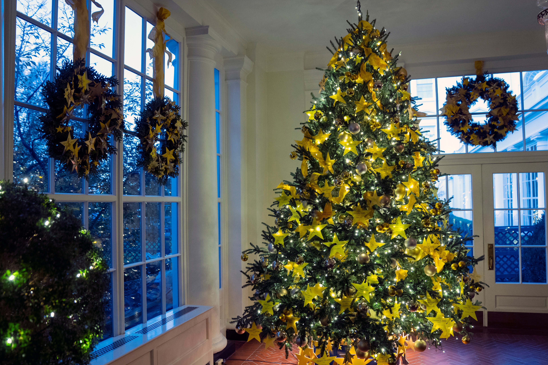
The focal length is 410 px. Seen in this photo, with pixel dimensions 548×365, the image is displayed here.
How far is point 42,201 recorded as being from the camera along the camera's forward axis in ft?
4.63

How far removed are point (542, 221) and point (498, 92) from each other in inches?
63.4

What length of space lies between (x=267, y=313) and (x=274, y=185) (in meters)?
2.31

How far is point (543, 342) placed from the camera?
4299 millimetres

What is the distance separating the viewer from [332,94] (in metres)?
3.40

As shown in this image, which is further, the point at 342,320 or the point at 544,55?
the point at 544,55

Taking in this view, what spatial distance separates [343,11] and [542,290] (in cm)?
390

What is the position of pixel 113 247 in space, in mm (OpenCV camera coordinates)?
(-1135, 460, 2914)

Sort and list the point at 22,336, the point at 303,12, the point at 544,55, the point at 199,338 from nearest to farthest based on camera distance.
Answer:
1. the point at 22,336
2. the point at 199,338
3. the point at 303,12
4. the point at 544,55

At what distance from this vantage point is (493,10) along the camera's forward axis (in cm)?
416

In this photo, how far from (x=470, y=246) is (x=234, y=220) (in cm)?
287

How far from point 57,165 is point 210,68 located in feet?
6.45

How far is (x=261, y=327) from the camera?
331 cm

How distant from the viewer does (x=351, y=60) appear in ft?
10.9

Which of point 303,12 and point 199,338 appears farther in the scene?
point 303,12

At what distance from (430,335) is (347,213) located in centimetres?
111

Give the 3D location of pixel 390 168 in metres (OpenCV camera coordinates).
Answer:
(0.85, -0.10, 3.01)

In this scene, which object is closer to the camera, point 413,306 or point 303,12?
point 413,306

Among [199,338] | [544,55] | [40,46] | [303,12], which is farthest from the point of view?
[544,55]

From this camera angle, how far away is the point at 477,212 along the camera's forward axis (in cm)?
502

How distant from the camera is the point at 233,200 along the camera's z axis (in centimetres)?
475

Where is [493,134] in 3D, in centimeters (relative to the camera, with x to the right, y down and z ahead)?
(263, -57, 495)

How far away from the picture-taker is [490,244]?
4.97 meters
